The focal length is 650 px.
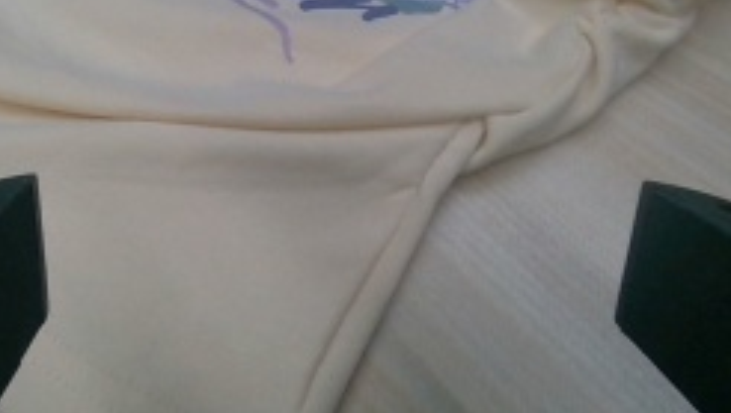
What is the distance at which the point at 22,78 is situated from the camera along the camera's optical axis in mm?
161

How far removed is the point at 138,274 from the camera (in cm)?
13.8

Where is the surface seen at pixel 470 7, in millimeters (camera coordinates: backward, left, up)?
(-180, -29, 55)

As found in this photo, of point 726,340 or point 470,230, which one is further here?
point 470,230

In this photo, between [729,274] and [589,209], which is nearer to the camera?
[729,274]

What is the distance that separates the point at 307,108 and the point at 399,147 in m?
0.03

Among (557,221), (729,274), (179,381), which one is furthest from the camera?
(557,221)

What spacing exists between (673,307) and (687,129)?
9.0 centimetres

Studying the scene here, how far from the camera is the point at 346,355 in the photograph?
132mm

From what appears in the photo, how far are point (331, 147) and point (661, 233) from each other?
83mm

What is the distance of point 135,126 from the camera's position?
6.13 inches

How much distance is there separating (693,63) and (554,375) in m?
0.09

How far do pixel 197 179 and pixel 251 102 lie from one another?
0.03 metres

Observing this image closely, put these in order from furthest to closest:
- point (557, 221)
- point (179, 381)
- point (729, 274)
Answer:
point (557, 221), point (179, 381), point (729, 274)

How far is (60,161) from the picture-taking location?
0.15 metres

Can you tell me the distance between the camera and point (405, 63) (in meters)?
0.17

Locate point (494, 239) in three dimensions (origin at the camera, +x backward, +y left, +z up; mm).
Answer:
(-147, -27, -7)

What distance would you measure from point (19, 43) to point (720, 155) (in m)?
0.18

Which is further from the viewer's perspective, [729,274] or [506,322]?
[506,322]

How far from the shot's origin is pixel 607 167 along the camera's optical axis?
158mm

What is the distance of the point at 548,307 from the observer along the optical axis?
0.14m

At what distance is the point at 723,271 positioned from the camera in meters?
0.08

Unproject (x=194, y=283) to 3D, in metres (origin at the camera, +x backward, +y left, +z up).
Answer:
(-0.138, 0.037, -0.017)
